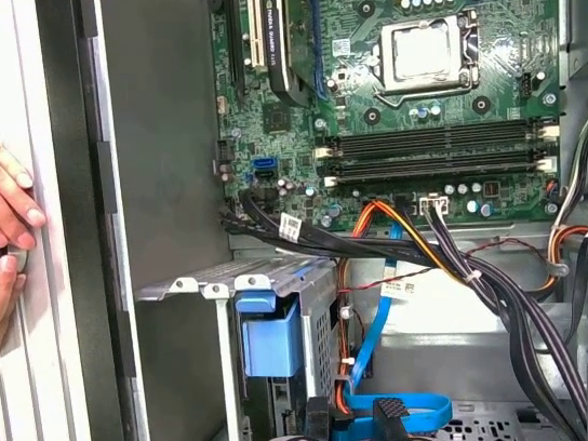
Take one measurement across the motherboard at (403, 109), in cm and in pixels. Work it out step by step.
True size ≈ 24.4 cm
Edges: (217, 109), (559, 109)
Size in the image = 559 − 217 = 342 px
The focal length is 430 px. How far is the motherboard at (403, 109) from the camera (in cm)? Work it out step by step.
Distance from the camera = focal length × true size ÷ size in the image = 430 × 24.4 ÷ 342 = 30.7 cm
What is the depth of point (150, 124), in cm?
24.9
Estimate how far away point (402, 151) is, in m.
0.30
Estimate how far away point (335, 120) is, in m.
0.32
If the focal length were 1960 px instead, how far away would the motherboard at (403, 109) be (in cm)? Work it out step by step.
Distance from the camera = focal length × true size ÷ size in the image = 1960 × 24.4 ÷ 342 = 139.8 cm
